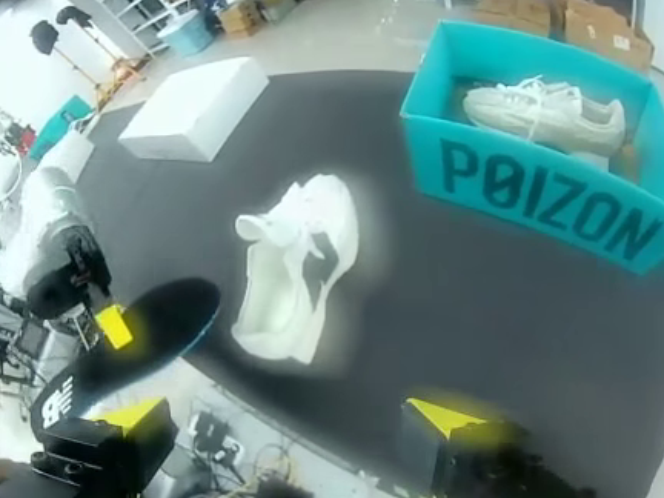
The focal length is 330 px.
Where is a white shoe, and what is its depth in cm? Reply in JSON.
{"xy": [306, 240], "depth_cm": 40.6}
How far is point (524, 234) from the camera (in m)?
0.36
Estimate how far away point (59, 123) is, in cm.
140.7
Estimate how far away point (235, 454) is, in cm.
109.1
